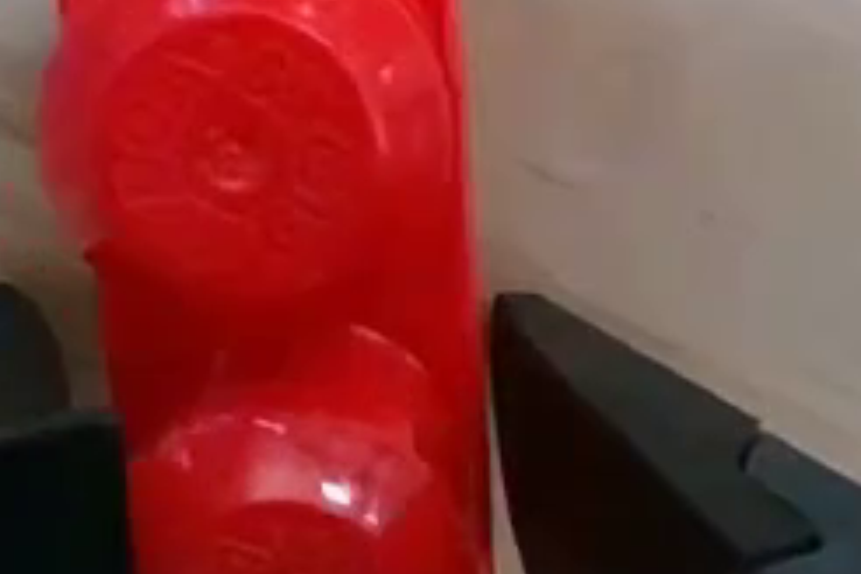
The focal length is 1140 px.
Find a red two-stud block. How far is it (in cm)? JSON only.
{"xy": [260, 141], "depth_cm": 7.6}
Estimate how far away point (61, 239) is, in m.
0.108
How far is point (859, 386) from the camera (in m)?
0.109
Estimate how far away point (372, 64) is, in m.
0.076
